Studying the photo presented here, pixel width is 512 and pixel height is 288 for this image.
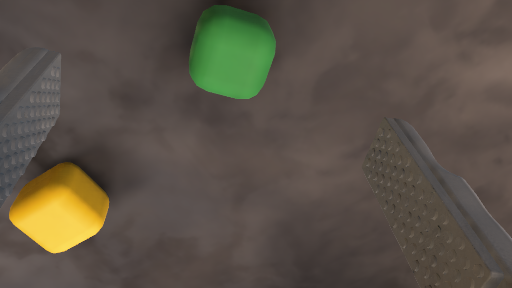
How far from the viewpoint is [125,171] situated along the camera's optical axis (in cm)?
23.3

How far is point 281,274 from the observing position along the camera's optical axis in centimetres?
28.6

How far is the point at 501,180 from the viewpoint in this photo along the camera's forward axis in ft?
0.84

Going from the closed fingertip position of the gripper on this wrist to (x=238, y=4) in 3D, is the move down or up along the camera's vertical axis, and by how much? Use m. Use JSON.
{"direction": "up", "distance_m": 0.052}

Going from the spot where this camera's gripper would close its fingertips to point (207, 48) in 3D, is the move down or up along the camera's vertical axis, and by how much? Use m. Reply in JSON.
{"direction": "up", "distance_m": 0.027}

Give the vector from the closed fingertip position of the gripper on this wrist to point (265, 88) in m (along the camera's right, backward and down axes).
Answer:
(0.014, -0.068, -0.018)

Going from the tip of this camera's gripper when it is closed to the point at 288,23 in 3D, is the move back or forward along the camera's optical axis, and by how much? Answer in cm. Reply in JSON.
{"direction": "forward", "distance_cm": 5.2}

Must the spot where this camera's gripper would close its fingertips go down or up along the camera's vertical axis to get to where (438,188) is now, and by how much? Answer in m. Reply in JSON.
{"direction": "down", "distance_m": 0.021}

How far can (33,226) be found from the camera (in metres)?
0.21

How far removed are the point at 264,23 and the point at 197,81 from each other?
0.04 metres

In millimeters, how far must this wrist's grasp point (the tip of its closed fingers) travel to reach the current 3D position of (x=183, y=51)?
68

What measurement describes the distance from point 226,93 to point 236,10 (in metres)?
0.03

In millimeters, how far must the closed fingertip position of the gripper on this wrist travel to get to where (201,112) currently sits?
75

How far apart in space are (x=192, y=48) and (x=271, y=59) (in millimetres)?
32

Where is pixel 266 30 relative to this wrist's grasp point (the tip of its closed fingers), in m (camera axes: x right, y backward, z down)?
(0.014, -0.027, -0.036)

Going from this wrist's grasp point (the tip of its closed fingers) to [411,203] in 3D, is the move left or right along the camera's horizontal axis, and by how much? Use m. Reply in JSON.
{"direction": "right", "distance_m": 0.054}

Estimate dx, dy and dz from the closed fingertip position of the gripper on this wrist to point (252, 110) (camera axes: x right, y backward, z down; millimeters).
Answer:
(8, -74, -8)

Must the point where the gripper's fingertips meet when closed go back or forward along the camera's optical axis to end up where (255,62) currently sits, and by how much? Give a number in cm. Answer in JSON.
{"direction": "forward", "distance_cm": 2.6}

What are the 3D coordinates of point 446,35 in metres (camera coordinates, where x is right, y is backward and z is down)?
(0.090, -0.206, -0.051)

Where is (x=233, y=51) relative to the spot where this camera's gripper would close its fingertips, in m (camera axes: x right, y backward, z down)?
(0.001, -0.022, -0.026)
